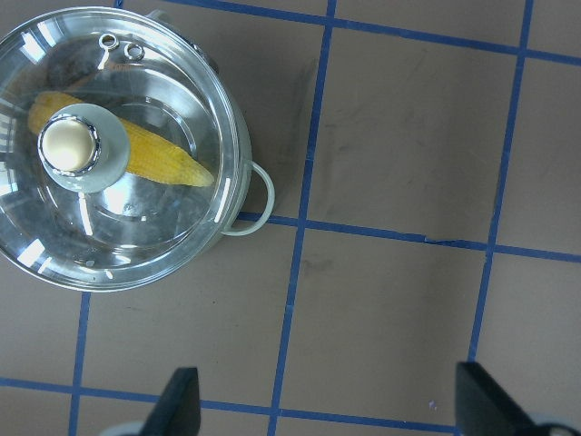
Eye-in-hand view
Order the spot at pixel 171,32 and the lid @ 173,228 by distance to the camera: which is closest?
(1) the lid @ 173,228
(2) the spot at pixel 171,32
2
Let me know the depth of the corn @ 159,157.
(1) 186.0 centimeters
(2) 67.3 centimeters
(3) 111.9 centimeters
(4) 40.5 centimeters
4
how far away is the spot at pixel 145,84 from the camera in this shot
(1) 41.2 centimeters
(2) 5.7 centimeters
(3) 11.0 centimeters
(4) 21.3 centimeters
1
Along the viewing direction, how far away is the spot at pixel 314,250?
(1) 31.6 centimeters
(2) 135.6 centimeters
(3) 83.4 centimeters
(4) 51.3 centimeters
4
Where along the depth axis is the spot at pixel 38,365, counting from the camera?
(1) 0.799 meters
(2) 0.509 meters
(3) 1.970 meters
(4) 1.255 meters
2
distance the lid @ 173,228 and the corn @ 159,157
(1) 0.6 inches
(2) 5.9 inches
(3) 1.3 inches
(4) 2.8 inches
4
